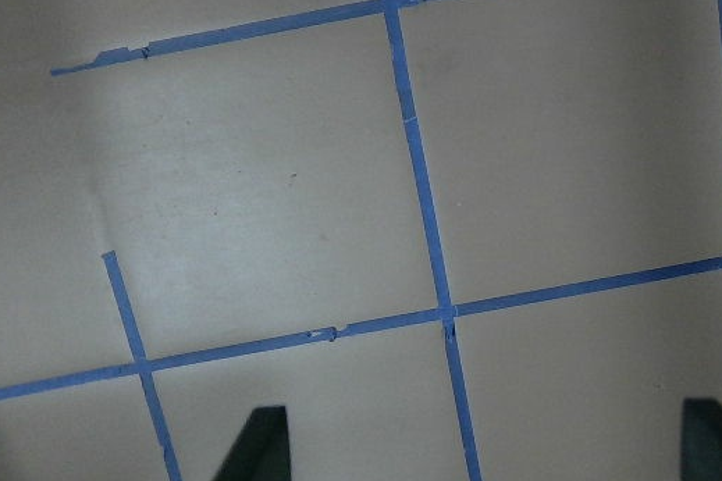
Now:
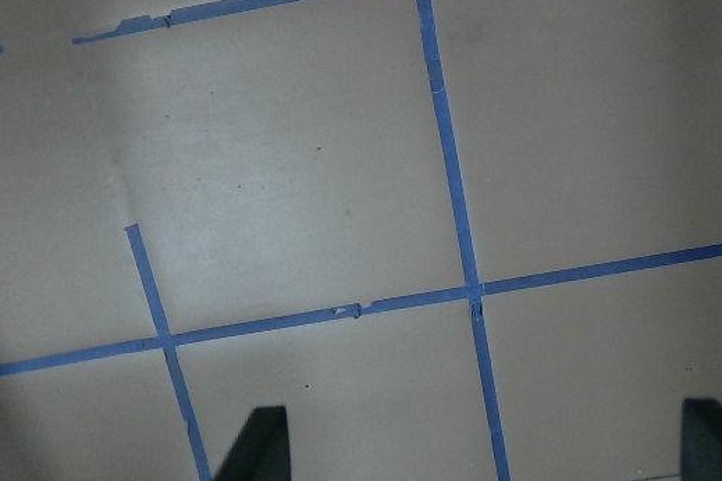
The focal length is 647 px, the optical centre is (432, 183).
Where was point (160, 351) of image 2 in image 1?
[137, 376]
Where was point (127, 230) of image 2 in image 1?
[104, 257]
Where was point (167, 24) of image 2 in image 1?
[144, 56]
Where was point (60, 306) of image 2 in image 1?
[36, 333]
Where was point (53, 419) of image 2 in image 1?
[29, 447]
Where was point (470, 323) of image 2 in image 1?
[444, 344]
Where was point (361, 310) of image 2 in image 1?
[336, 333]
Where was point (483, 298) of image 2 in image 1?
[456, 319]
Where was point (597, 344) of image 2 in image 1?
[567, 362]
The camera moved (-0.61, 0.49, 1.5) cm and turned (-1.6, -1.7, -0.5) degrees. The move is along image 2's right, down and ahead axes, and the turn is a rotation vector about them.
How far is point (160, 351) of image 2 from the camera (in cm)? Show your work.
Match in image 1: (137, 376)
Lens distortion: small
Without the rotation = (137, 376) rotated by (1.6, 1.7, 0.5) degrees = (161, 352)
Parallax in x = 161 - 160 = 1 px, too small to triangulate
Depth by eye ~ 52.1 cm
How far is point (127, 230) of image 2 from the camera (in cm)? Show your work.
Match in image 1: (104, 257)
Lens distortion: small
Without the rotation = (104, 257) rotated by (1.6, 1.7, 0.5) degrees = (128, 235)
Parallax in y = 235 - 230 = 5 px, too small to triangulate
Depth by eye ~ 49.5 cm
